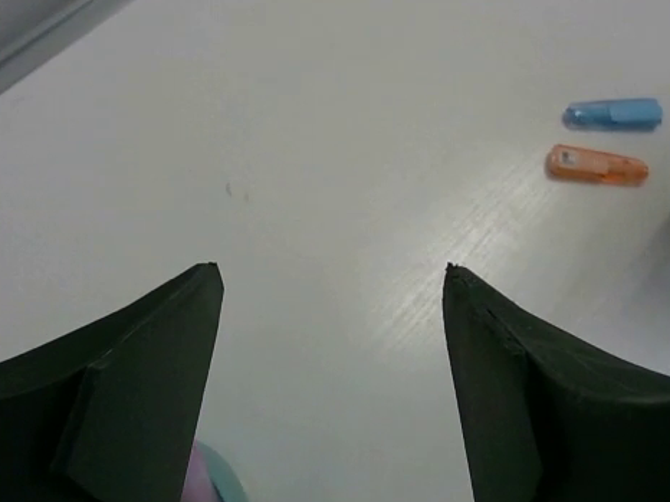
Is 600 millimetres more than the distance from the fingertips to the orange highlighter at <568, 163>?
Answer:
Yes
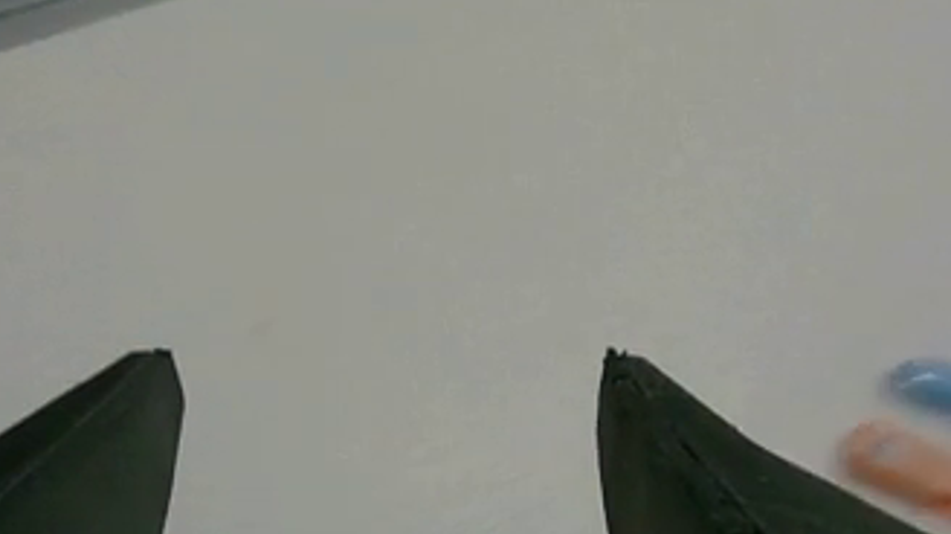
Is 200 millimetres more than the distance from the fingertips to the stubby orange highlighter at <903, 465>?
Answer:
No
